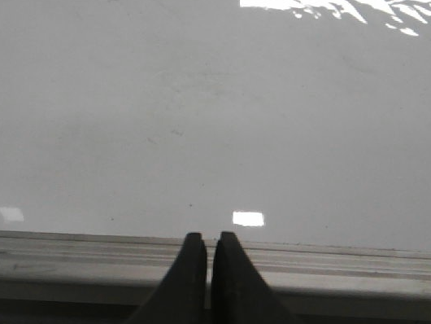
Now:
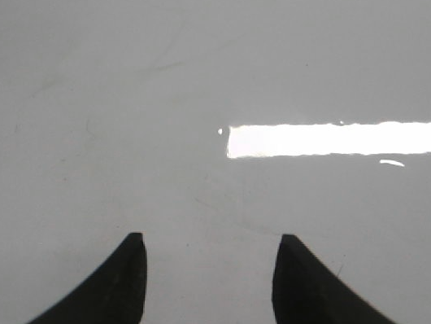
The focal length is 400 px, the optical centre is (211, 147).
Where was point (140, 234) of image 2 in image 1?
on the gripper
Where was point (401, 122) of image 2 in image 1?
out of view
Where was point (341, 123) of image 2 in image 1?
out of view
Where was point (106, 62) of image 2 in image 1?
out of view
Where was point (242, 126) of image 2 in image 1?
out of view
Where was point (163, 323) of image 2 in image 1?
[182, 12]
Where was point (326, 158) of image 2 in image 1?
out of view
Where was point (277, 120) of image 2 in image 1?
out of view
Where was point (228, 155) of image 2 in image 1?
out of view
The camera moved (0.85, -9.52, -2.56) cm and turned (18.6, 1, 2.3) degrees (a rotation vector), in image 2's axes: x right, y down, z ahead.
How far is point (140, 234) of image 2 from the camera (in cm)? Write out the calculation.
In image 1: it moves with the camera, so can't triangulate
Depth by eye ≈ 10.7 cm
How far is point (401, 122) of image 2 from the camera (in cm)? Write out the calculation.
In image 1: out of view, so can't triangulate
Depth by eye ≈ 26.7 cm
